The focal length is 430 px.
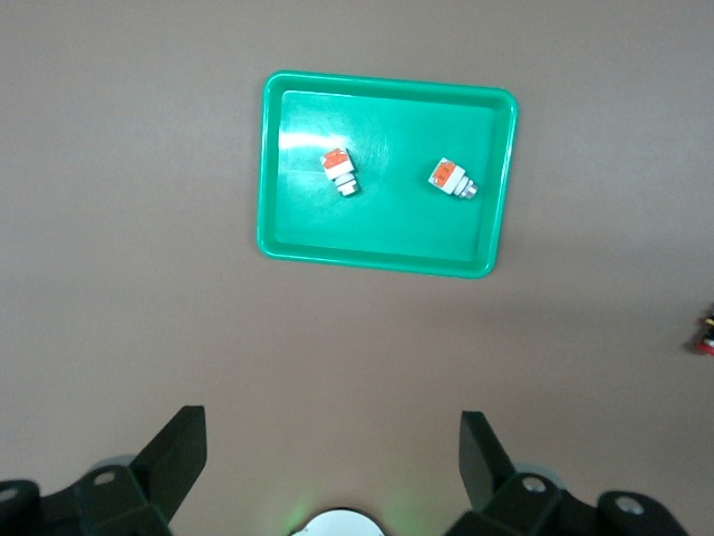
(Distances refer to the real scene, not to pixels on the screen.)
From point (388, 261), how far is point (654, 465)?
537 millimetres

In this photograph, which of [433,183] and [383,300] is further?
[383,300]

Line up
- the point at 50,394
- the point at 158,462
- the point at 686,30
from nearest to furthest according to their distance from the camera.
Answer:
the point at 158,462
the point at 686,30
the point at 50,394

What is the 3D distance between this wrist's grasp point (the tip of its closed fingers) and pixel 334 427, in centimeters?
56.4

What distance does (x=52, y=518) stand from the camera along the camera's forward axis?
9.8 centimetres

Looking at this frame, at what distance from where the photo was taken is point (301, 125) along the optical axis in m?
0.601

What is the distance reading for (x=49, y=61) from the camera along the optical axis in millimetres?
599

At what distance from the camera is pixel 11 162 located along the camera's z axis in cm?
63.1

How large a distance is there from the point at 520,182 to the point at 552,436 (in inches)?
15.73

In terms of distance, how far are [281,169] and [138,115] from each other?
0.216 metres

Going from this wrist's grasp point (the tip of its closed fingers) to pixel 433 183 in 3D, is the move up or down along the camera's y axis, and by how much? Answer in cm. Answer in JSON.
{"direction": "up", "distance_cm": 18.1}

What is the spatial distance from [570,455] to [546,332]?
8.39 inches

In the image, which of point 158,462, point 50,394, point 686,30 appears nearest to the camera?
point 158,462

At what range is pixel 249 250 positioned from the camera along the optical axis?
2.105 feet

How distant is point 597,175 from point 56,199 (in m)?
0.783

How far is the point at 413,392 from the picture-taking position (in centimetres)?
67.6

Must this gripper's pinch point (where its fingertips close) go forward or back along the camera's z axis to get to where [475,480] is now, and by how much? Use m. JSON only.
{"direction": "back", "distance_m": 0.035}

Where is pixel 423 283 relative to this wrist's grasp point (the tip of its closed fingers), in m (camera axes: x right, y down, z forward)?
(0.103, -0.047, 0.474)

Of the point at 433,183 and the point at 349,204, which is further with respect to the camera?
the point at 349,204

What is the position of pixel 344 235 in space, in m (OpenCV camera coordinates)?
(-0.024, -0.055, 0.631)

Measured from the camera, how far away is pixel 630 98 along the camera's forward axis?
57.2 centimetres

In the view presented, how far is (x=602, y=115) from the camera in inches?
22.77

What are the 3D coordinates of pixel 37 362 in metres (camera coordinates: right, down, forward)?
(-0.525, 0.146, 0.697)

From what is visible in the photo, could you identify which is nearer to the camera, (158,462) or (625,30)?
(158,462)

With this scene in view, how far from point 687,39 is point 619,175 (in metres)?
0.182

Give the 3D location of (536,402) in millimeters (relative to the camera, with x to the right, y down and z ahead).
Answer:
(273, 202, 669)

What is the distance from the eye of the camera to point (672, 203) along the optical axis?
59.8 centimetres
